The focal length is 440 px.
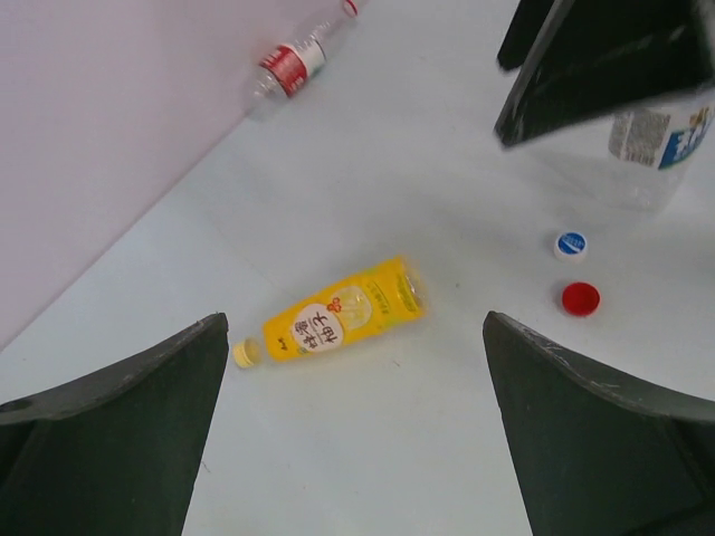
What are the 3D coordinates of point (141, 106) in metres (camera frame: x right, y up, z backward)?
(-0.303, 0.227, -0.595)

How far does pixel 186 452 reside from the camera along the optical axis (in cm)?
11.4

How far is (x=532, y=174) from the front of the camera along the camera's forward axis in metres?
0.486

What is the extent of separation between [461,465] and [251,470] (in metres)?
0.218

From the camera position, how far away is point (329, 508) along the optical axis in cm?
41.6

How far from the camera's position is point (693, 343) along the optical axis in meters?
0.371

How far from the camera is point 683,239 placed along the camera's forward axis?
406 mm

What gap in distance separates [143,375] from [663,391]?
106 millimetres

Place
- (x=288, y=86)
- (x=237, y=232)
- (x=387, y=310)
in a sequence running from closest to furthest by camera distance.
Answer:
(x=387, y=310), (x=237, y=232), (x=288, y=86)

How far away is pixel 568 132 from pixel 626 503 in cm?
50.3

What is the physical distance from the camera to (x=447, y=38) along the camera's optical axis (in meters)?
0.618

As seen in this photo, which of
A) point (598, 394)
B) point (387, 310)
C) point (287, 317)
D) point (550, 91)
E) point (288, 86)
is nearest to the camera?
point (598, 394)

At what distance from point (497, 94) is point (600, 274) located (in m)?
0.266

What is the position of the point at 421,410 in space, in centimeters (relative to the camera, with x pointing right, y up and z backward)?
(5.9, -13.5, -42.4)

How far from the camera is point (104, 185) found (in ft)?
2.050

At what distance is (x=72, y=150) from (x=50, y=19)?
154mm

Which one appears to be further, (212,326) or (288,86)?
(288,86)

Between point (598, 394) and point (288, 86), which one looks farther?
point (288, 86)

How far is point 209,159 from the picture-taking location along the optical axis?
686 millimetres

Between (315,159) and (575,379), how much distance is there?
0.559 meters

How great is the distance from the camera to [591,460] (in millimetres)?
82

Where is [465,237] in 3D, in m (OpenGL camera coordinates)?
(0.115, 0.038, -0.483)

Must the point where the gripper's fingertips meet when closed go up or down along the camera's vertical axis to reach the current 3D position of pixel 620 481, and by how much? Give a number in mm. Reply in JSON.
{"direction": "down", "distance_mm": 18}

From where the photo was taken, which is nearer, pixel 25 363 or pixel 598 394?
pixel 598 394

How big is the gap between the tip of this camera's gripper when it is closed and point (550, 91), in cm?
12.5

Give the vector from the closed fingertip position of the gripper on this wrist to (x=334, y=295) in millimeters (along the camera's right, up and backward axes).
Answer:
(-25, -6, -286)

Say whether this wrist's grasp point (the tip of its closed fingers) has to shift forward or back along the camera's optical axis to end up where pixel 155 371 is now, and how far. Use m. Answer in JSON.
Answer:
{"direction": "back", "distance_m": 0.052}
